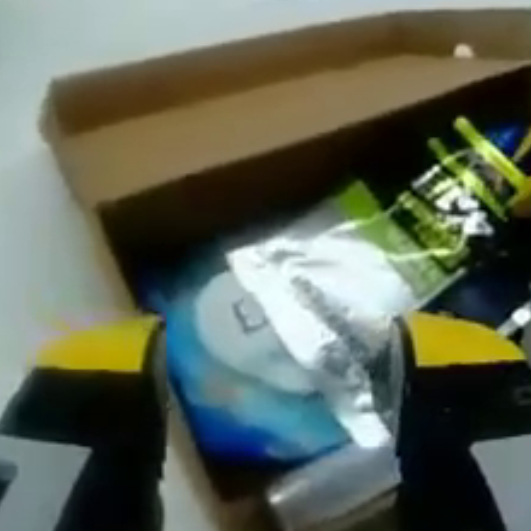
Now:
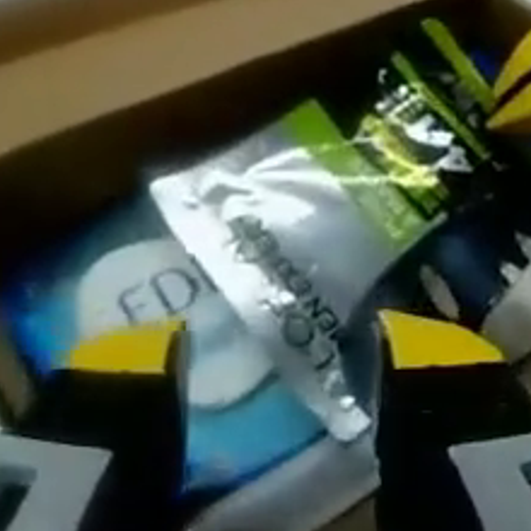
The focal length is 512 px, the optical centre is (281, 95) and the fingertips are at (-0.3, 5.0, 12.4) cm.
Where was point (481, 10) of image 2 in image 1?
[528, 88]
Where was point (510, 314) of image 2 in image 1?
out of view
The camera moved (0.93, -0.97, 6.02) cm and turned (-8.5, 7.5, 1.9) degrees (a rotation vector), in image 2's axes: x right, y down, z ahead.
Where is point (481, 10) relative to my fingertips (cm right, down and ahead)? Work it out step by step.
Match in image 1: (528, 88)
Lens distortion: too large to triangulate
Estimated depth: about 27.3 cm
Right of the camera: about 11.4 cm
Down from the camera: about -4.8 cm
From the fingertips = (right, down, depth) - fingertips = (11.4, -4.8, 27.3) - (-0.3, 5.0, 12.4) = (11.7, -9.8, 14.9) cm
Would the fingertips close on that exact spot? no
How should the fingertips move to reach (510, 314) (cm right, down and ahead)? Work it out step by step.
Match in image 1: out of view, so can't triangulate
Estimated depth: about 16.2 cm
Right of the camera: about 8.4 cm
Down from the camera: about 8.1 cm
From the fingertips = (right, down, depth) - fingertips = (8.4, 8.1, 16.2) - (-0.3, 5.0, 12.4) = (8.7, 3.1, 3.8) cm
Would the fingertips close on that exact spot? no
